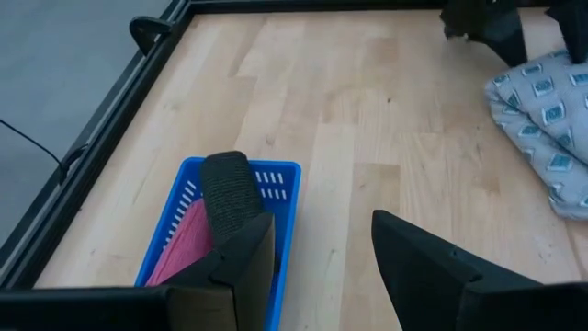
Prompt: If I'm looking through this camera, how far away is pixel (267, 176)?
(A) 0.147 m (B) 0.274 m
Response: B

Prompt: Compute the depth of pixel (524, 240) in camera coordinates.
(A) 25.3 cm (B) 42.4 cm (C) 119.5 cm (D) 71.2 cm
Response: A

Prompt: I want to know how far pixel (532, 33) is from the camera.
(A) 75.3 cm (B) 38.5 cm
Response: B

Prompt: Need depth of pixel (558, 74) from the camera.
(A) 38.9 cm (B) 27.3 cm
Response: B

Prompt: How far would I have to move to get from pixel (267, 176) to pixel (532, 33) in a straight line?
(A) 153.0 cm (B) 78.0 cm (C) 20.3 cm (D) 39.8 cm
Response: D

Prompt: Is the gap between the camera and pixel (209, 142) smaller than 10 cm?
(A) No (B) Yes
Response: A

